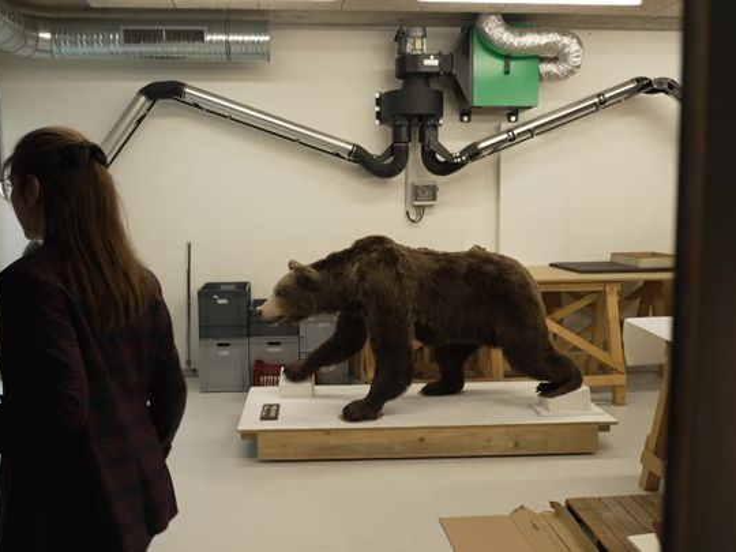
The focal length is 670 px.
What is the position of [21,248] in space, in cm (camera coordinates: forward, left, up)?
(575, 306, 24)

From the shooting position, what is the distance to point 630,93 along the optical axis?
19.6ft

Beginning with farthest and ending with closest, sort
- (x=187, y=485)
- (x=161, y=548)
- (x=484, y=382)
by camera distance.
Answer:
(x=484, y=382) → (x=187, y=485) → (x=161, y=548)

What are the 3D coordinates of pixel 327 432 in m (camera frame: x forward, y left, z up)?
(3.99, 0.24, -0.94)

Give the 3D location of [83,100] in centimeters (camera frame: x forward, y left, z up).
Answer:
(567, 246, 152)

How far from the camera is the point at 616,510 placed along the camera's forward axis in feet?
9.46

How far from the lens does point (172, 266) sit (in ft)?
19.5

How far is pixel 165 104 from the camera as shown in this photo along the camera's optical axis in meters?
5.77

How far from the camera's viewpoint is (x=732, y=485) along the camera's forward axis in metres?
0.33

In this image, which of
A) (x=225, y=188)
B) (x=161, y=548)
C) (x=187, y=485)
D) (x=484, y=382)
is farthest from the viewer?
(x=225, y=188)

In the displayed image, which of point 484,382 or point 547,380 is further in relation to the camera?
point 484,382

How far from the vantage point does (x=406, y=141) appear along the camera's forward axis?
5.82 metres

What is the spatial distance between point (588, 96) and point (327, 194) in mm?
2493

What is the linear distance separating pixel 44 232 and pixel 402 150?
4631 millimetres

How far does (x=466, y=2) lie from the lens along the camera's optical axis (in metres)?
5.18

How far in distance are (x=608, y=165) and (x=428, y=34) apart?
204cm

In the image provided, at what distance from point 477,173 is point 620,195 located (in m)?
1.36

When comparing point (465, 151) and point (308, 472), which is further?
point (465, 151)

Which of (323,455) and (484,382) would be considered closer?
(323,455)

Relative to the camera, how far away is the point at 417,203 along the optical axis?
6.06 metres

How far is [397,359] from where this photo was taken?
13.0ft

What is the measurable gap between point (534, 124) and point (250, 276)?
2842 millimetres

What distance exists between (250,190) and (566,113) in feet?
9.33
